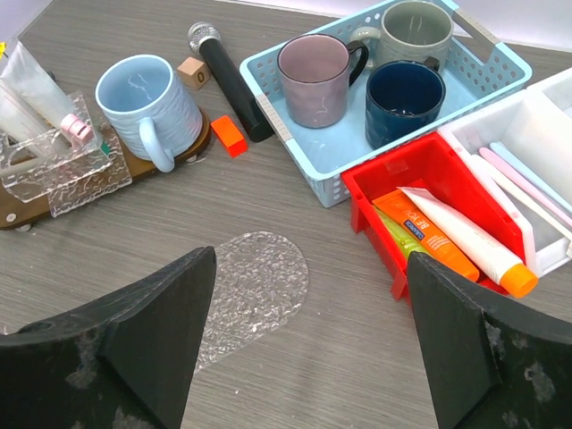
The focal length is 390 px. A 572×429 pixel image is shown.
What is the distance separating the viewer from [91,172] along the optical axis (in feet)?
1.452

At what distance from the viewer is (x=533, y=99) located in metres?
0.411

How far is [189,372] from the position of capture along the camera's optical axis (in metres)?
0.126

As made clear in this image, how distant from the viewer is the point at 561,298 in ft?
1.258

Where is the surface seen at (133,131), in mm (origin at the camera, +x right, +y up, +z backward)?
(-172, 94, -452)

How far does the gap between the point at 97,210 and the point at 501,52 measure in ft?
1.768

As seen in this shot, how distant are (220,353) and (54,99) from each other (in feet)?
1.041

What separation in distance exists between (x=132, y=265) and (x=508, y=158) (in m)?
0.468

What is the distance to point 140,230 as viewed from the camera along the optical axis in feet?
1.608

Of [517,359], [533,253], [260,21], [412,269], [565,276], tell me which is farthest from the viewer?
[260,21]

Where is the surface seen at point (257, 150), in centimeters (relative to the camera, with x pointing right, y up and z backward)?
(-3.7, 8.6, -52.5)

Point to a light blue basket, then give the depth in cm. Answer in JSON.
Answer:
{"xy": [332, 147], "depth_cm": 50.8}

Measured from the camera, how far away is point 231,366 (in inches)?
15.72

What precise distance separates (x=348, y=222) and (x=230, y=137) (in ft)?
0.624

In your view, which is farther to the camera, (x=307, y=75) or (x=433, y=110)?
(x=307, y=75)

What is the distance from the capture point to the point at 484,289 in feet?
0.326

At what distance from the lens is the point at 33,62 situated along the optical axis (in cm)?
40.3

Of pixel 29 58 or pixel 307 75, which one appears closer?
pixel 29 58

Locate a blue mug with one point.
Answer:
(145, 98)
